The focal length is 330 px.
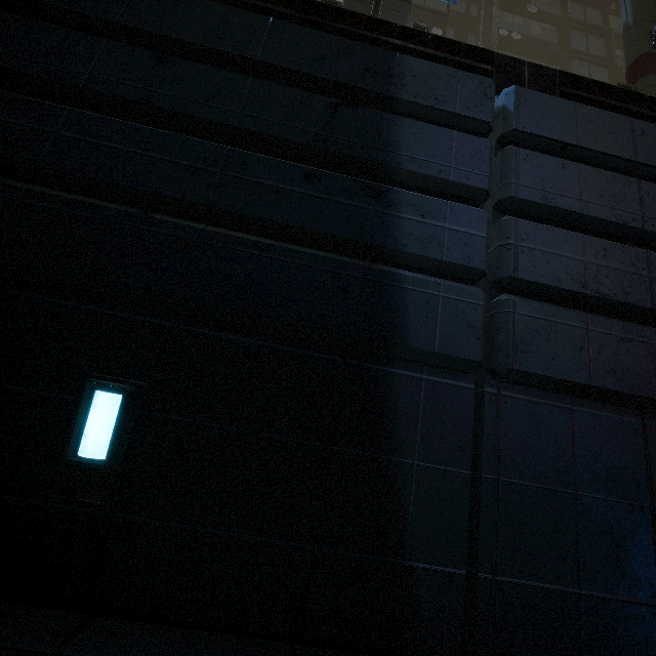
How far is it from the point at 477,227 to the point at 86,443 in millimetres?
3912

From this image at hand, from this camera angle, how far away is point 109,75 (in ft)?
10.7

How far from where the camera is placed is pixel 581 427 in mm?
3098

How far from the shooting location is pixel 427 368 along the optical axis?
3.07m

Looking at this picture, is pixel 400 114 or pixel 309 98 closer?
pixel 309 98

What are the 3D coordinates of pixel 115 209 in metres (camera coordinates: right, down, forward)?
(-1.86, -1.04, 2.88)

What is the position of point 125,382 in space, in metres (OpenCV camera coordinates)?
(-1.66, 0.45, 2.69)

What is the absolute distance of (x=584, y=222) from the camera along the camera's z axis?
141 inches

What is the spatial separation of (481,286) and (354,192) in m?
1.69

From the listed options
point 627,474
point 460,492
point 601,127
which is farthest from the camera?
point 601,127

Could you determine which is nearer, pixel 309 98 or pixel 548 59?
pixel 309 98

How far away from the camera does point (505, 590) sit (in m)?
2.64

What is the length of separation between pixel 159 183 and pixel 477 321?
3174 mm

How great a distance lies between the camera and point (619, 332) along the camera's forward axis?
3189 millimetres

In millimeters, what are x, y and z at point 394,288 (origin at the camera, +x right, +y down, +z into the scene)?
(607, -362, 3010)

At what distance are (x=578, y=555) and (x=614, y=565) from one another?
0.33 m

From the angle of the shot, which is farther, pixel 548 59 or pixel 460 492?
pixel 548 59

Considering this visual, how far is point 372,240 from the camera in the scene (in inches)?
123

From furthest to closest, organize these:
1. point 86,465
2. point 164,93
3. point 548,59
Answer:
point 548,59, point 164,93, point 86,465

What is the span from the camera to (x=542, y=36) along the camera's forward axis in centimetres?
2233

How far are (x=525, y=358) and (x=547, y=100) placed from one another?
10.8 ft

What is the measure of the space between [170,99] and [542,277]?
13.4 feet

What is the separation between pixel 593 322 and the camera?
125 inches
